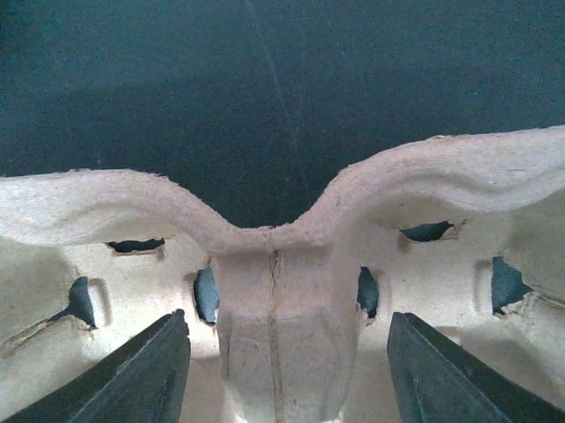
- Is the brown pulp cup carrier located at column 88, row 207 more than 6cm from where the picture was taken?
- yes
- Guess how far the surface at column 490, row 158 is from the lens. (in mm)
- about 75mm
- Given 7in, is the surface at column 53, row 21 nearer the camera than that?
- yes
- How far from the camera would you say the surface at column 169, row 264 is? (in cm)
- about 12.7cm
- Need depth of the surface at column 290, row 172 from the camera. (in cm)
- about 12.2cm
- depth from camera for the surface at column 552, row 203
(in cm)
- about 9.8cm
